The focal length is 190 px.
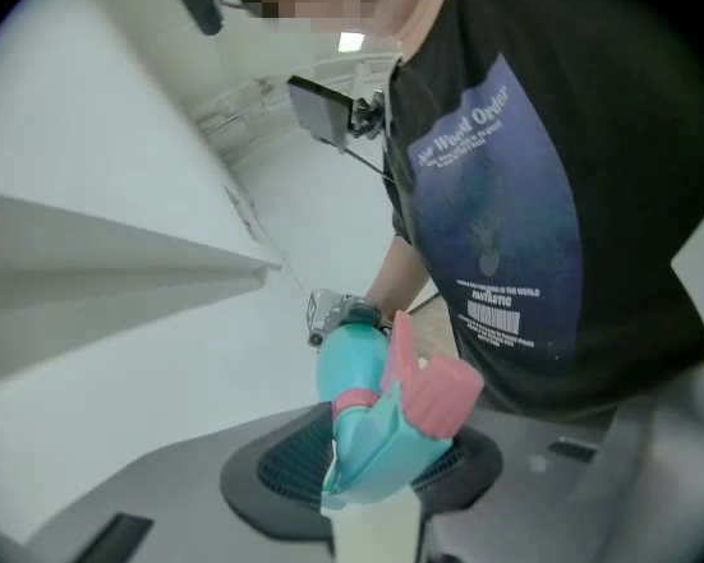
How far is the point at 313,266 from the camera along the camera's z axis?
7.482ft

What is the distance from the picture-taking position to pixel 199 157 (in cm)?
94.7

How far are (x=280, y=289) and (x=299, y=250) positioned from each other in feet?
1.957

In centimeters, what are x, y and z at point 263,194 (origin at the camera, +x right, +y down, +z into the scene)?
(-106.9, -107.2, 216.4)

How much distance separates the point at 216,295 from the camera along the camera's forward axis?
731 millimetres

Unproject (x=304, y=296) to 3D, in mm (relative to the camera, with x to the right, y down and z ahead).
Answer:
(-563, 179, 2255)

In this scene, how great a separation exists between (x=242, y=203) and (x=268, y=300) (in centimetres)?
106.8

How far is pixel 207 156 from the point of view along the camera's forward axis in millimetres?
1191

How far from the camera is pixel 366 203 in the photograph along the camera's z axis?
2.437 metres

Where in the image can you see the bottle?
(354, 355)

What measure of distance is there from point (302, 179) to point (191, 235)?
2.147 metres

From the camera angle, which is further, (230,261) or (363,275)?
(363,275)

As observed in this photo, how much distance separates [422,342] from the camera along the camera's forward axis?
2.043 meters

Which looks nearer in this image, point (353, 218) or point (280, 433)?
point (280, 433)

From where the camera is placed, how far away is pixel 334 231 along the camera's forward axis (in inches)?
92.11

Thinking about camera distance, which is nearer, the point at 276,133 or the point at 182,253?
the point at 182,253

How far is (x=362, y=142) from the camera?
2439mm

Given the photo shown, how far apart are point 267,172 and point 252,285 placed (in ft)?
5.482
